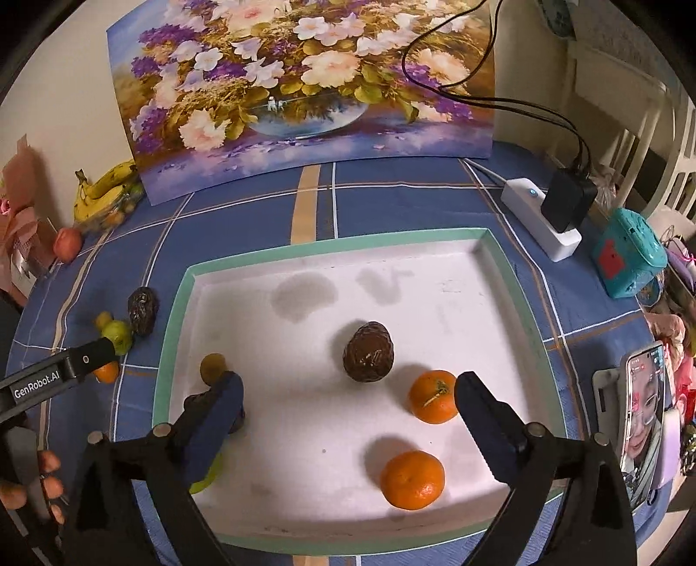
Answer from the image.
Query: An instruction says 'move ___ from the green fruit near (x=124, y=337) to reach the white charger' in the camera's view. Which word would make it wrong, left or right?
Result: Left.
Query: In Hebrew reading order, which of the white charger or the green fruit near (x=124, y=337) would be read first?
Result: The white charger.
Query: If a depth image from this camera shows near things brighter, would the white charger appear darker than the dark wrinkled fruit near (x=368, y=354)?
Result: Yes.
